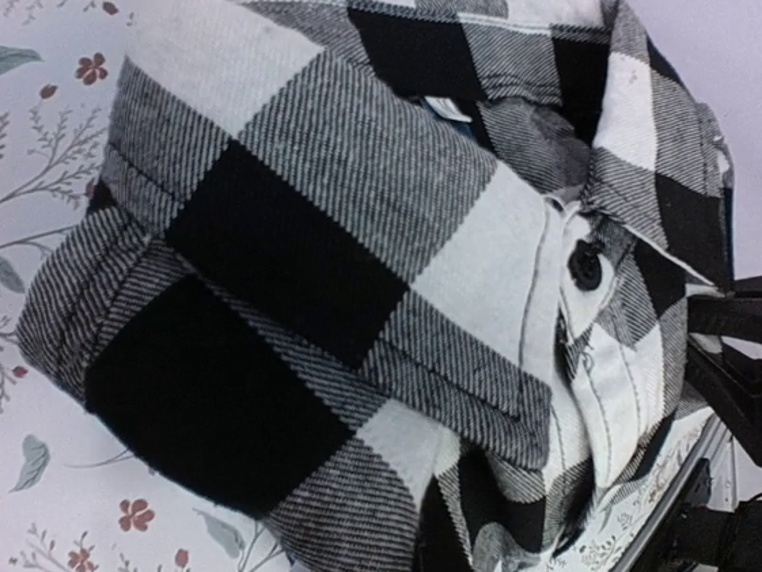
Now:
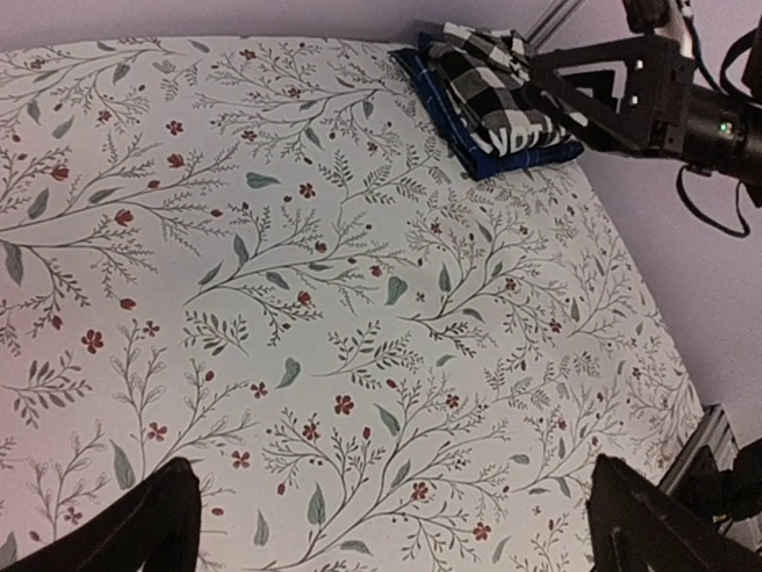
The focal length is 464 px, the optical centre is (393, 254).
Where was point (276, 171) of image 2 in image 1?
[40, 37]
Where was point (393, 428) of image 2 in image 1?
[231, 546]
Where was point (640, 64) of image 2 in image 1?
moved
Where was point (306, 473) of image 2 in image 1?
out of view
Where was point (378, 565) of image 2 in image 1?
out of view
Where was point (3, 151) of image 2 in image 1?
out of view
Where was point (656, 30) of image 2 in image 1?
moved
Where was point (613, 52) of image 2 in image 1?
moved
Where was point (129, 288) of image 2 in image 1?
out of view
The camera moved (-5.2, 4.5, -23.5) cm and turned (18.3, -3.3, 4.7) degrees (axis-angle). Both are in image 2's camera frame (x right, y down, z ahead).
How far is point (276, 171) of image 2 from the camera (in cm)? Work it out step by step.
Match in image 1: (40, 37)
Lens distortion: too large to triangulate
Estimated depth: about 42.4 cm
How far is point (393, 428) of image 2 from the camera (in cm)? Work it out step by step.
Match in image 1: (231, 546)
Lens distortion: too large to triangulate
Estimated depth: about 36.1 cm
